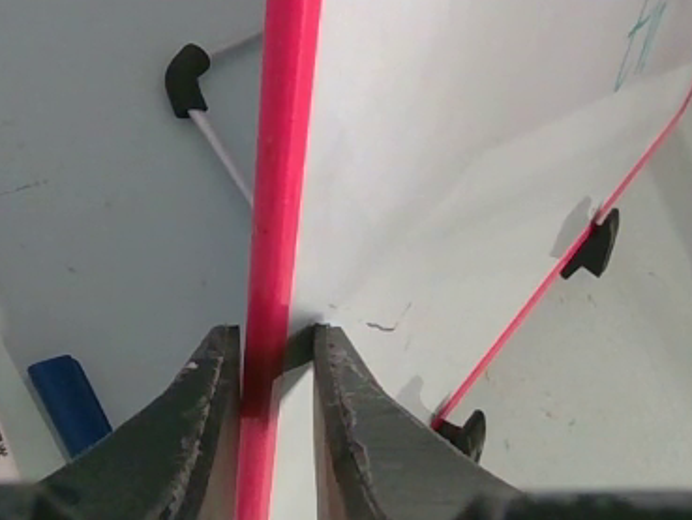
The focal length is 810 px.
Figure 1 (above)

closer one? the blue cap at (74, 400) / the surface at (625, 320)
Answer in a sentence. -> It's the blue cap at (74, 400).
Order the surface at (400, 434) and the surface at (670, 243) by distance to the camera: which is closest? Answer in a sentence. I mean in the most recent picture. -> The surface at (400, 434) is closer.
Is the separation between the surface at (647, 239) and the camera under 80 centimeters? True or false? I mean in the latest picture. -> True.
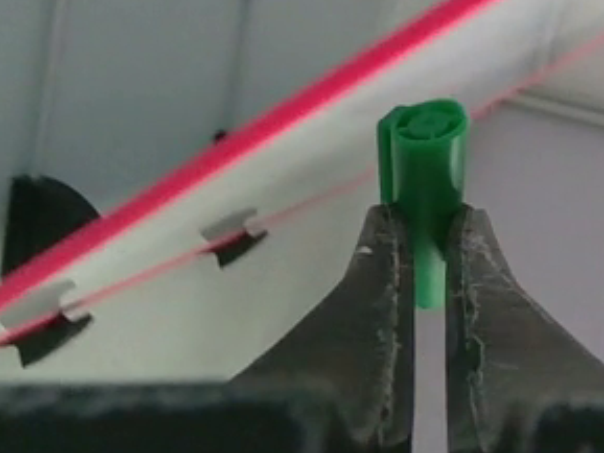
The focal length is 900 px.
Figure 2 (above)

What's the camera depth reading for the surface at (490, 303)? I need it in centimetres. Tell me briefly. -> 10.0 centimeters, roughly.
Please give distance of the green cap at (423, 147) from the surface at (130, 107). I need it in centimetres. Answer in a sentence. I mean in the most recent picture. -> The distance is about 29.9 centimeters.
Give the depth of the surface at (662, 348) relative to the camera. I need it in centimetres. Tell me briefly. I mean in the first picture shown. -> Looks like 43.5 centimeters.
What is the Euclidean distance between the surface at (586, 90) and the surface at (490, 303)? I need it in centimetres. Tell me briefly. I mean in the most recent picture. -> 96.4 centimeters
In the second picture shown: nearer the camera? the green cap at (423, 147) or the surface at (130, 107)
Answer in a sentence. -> The green cap at (423, 147) is closest.
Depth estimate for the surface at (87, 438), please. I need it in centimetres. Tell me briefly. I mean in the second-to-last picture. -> 20.1 centimeters or so.
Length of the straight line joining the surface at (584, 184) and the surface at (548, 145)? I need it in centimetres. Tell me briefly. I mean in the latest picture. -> Straight line: 6.8 centimeters.
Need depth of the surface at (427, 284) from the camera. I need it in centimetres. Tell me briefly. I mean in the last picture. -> Roughly 10.8 centimeters.
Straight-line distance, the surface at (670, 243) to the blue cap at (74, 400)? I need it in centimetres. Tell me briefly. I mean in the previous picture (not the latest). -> About 38.0 centimeters.
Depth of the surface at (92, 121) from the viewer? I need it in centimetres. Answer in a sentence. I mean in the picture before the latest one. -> It's 23.9 centimeters away.
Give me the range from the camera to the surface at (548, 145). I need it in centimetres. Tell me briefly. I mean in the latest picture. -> Depth: 104.6 centimeters.
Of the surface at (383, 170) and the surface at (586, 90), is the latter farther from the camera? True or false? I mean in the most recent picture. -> True.
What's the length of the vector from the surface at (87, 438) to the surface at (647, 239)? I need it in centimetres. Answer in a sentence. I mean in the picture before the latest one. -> It's about 35.4 centimeters.
